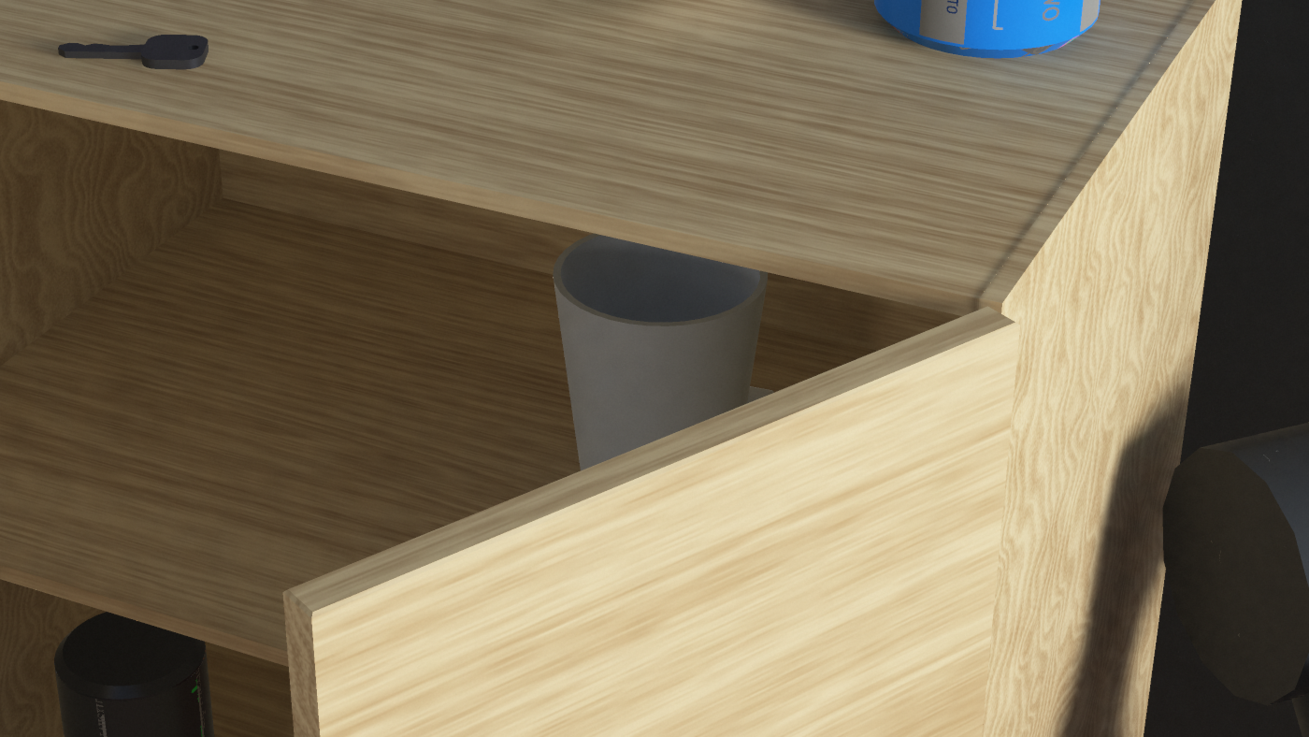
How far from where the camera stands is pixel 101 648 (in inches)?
45.36

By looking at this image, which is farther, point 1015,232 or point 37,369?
point 37,369

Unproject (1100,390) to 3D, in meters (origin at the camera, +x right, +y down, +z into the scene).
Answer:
(0.163, 0.008, 0.955)

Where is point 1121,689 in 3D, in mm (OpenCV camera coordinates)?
(205, 141, 1146)

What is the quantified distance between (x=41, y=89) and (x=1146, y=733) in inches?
32.32

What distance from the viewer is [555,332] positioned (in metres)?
1.205

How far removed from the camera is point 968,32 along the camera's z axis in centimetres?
93.4

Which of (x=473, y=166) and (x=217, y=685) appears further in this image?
(x=217, y=685)

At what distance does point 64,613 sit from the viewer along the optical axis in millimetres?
1268

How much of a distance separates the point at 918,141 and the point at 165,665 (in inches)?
17.66

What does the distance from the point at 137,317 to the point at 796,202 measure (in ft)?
1.531

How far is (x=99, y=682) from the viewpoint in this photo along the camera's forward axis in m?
1.132

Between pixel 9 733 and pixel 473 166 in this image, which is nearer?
pixel 473 166

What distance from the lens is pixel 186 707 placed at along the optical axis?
1148 mm

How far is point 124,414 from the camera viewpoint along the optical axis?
1.140 metres

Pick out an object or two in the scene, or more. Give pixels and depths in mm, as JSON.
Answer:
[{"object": "cup", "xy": [652, 360], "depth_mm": 997}]

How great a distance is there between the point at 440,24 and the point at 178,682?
34.0 centimetres

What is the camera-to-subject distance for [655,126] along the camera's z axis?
89.3 centimetres
